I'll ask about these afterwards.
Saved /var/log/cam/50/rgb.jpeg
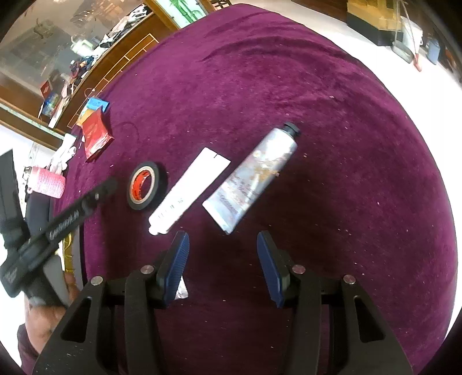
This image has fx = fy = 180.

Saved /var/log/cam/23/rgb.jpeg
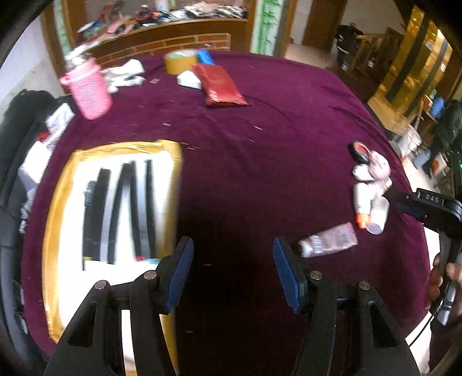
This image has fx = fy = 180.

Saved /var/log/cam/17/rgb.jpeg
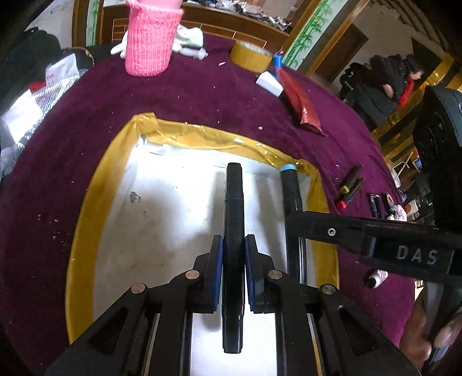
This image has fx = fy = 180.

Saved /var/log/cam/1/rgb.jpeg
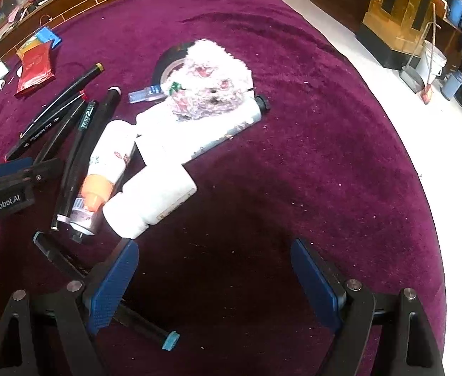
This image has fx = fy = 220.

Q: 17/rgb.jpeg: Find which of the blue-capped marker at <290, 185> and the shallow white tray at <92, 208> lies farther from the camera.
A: the blue-capped marker
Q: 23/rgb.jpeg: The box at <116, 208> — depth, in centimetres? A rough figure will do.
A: 20 centimetres
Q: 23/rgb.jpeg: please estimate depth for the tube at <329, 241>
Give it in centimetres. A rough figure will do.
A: 20 centimetres
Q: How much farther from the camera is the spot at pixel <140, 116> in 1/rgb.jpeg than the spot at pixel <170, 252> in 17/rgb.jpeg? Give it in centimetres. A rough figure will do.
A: 4 centimetres
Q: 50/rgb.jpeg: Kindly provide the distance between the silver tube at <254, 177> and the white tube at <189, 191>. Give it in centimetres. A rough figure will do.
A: 6 centimetres
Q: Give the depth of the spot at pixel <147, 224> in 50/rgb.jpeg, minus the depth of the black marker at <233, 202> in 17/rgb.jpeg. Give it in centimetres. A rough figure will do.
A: 7 centimetres
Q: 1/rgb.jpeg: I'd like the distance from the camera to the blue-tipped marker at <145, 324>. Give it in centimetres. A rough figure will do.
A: 11 centimetres
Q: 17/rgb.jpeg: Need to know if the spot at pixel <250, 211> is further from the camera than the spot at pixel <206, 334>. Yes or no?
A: yes
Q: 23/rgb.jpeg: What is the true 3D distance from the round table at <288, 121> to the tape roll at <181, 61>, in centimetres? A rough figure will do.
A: 32 centimetres
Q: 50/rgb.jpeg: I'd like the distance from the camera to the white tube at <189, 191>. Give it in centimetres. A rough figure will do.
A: 17 centimetres
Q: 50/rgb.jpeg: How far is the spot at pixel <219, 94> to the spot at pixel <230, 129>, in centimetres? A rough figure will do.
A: 6 centimetres
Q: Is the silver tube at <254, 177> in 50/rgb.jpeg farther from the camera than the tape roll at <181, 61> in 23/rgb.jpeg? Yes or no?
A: no
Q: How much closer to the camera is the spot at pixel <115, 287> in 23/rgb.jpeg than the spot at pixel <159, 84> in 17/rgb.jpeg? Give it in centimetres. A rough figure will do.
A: 15 centimetres
